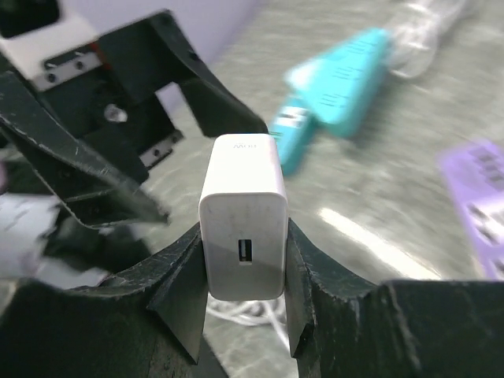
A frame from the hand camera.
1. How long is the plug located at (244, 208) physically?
7.5 centimetres
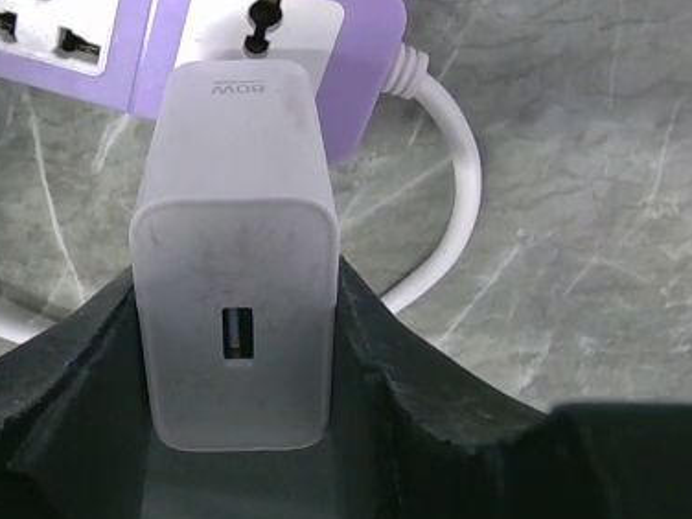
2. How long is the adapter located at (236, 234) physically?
7.3 centimetres
